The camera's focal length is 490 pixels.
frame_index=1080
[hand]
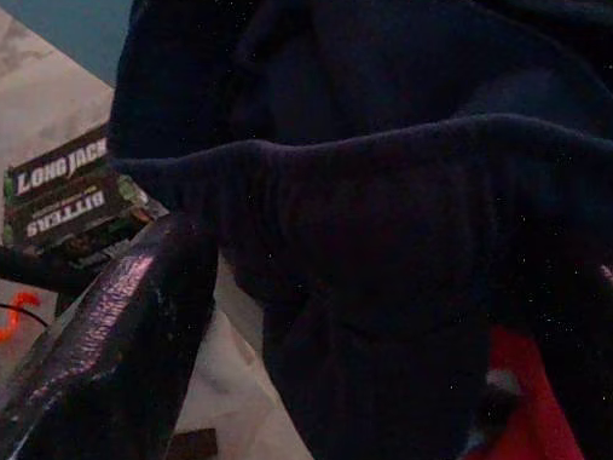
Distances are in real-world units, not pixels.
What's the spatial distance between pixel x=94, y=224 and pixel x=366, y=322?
72.3cm
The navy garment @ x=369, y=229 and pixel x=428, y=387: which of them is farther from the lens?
pixel x=428, y=387
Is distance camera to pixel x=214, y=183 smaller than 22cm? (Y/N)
Y
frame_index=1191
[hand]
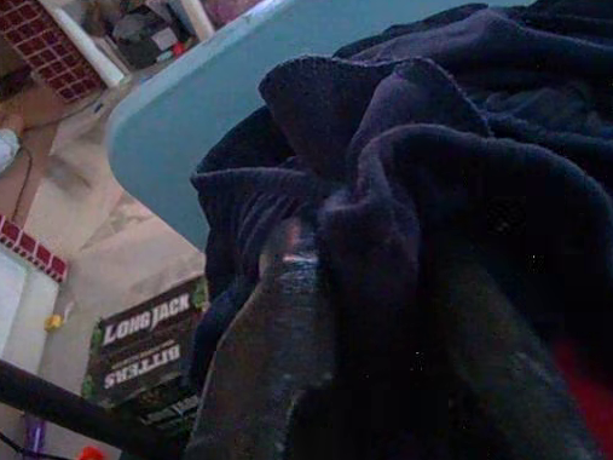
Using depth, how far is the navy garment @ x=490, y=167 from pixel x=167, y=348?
79.3cm
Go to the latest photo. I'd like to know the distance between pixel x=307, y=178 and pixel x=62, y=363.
114.2cm
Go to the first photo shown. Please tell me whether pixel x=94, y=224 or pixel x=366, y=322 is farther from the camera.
pixel x=94, y=224
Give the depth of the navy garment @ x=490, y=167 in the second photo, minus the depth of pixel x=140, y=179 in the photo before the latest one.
-3.6cm
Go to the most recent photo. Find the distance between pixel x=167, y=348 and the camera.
80.0cm
